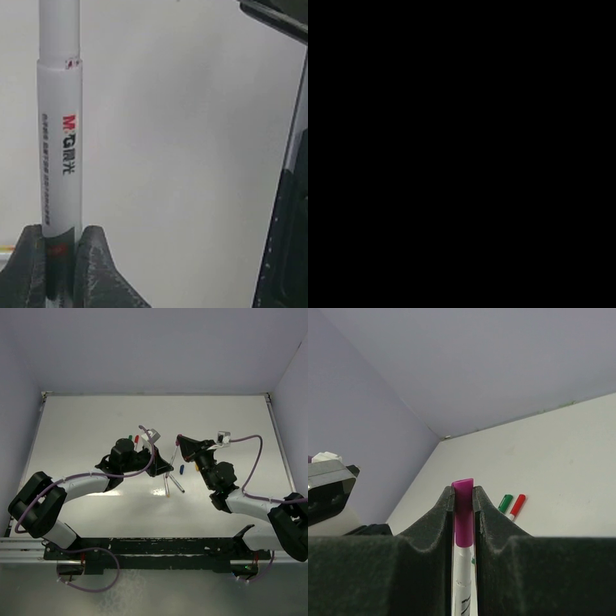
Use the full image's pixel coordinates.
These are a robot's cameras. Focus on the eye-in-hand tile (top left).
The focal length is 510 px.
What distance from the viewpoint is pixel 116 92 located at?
0.391 meters

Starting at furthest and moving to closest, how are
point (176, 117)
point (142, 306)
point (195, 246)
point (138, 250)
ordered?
point (176, 117)
point (195, 246)
point (138, 250)
point (142, 306)

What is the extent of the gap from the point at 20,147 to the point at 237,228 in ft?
0.649

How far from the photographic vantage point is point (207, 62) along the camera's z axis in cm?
48.3

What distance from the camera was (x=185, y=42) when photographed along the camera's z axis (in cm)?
47.3

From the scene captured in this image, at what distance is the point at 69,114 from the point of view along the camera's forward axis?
0.109 m

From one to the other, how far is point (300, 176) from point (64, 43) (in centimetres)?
42.4

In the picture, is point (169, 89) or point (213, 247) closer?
point (213, 247)

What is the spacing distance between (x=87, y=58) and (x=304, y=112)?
10.86 inches

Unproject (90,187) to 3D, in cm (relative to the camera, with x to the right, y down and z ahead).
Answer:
(-4.3, 2.2, 34.2)

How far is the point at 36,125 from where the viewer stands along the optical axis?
33.0 centimetres

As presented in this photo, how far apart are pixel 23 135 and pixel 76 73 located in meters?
0.224

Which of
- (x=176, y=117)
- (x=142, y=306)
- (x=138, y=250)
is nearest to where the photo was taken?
(x=142, y=306)

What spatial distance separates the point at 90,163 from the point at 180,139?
0.096m

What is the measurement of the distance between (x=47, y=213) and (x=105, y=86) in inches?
10.71

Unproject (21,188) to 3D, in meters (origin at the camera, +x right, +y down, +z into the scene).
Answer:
(-0.081, 0.021, 0.306)

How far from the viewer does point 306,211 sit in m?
0.472

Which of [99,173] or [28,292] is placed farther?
[99,173]

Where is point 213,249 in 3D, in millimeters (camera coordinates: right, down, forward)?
(44, 73, 397)

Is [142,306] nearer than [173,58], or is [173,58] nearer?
[142,306]

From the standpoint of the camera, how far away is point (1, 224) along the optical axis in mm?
289

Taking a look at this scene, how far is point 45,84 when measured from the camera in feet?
0.346

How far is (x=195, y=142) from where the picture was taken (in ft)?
1.412
